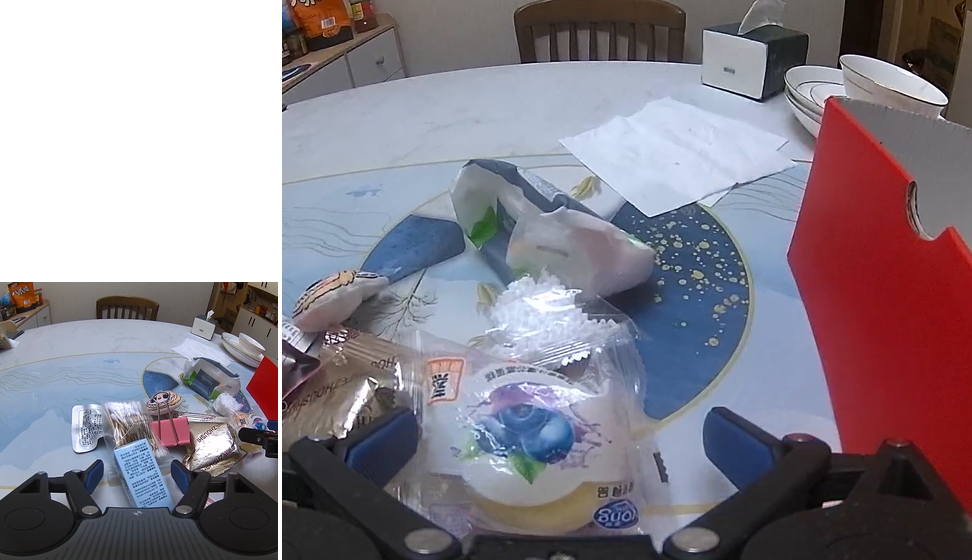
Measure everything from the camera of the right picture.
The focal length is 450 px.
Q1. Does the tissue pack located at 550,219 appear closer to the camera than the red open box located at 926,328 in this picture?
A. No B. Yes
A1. A

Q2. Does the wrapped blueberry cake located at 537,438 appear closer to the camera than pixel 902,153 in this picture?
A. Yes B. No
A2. A

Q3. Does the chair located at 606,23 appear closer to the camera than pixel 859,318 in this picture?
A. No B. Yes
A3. A

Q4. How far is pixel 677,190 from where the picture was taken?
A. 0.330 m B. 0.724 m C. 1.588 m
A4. A

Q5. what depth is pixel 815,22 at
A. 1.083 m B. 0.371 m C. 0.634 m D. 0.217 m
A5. A

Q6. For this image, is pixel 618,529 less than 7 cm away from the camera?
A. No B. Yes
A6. A

